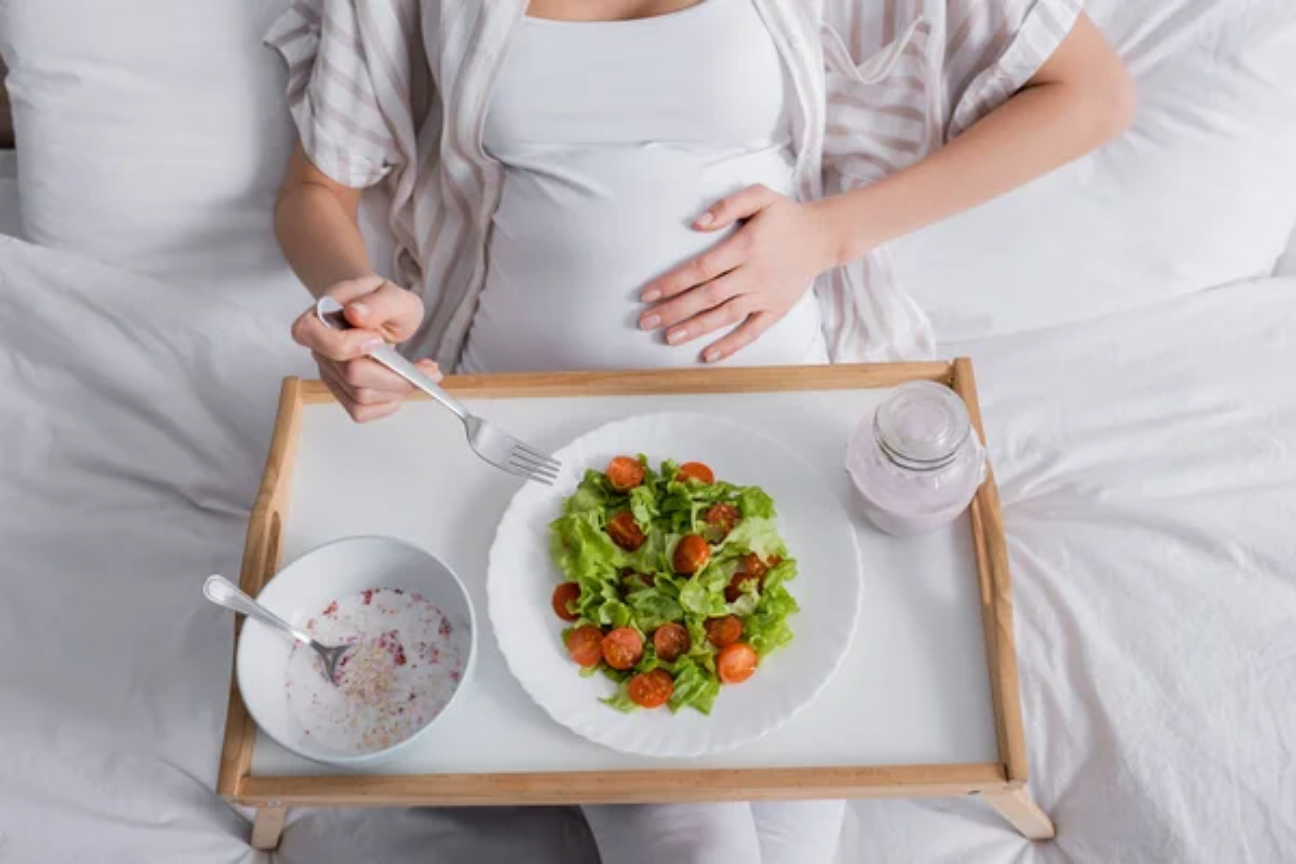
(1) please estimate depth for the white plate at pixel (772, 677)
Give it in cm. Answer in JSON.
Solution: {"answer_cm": 103.5}
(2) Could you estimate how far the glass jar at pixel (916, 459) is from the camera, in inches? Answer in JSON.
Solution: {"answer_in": 40.4}
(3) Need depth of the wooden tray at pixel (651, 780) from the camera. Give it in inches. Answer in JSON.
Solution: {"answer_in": 39.7}
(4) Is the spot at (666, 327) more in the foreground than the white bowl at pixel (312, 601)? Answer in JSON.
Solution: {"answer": false}
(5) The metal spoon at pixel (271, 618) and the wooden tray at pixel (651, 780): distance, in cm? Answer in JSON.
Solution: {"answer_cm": 25.1}
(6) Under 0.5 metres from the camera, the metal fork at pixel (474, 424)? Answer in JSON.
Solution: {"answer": false}
